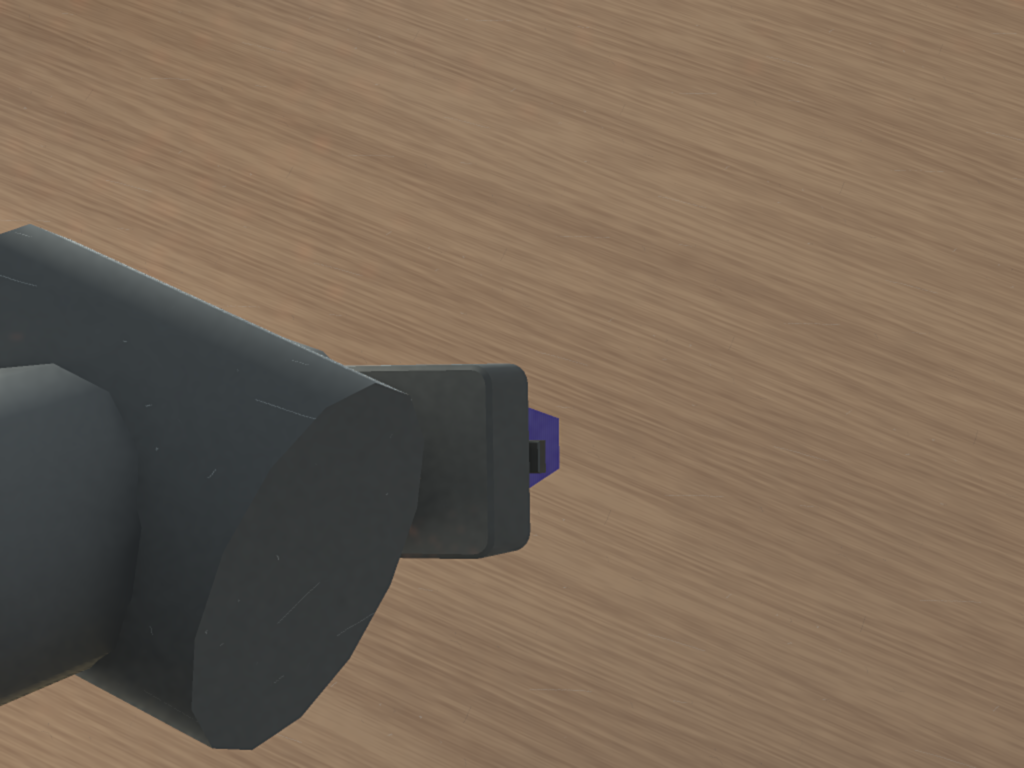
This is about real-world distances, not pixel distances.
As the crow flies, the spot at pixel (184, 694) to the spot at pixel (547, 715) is 1.48 meters.
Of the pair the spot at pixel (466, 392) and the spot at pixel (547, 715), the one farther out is the spot at pixel (547, 715).
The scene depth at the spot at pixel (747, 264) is 2.45 meters.
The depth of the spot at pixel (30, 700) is 2.12 meters.
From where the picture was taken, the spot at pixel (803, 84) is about 2.63 meters away.
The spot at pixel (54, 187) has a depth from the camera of 2.53 meters.
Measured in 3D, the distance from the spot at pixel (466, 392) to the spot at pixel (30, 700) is 1.40 meters.
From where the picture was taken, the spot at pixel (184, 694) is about 0.64 meters away.
